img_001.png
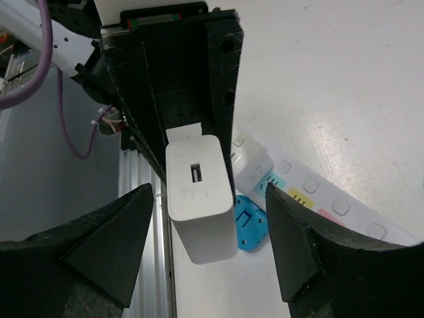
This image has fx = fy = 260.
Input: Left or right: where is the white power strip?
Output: right
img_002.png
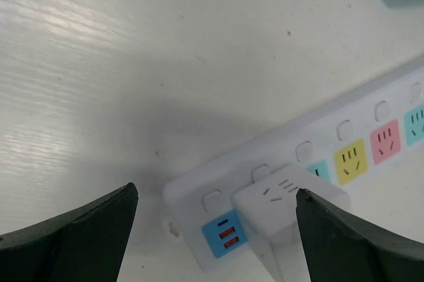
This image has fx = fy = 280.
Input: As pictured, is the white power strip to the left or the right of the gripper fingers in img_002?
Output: right
